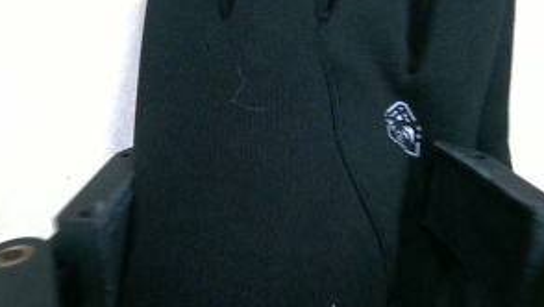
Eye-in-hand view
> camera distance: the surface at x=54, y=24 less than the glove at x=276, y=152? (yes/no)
No
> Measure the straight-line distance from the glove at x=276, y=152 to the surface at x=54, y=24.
3.4 inches
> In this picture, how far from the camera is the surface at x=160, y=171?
3.2 inches
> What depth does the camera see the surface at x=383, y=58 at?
3.8 inches
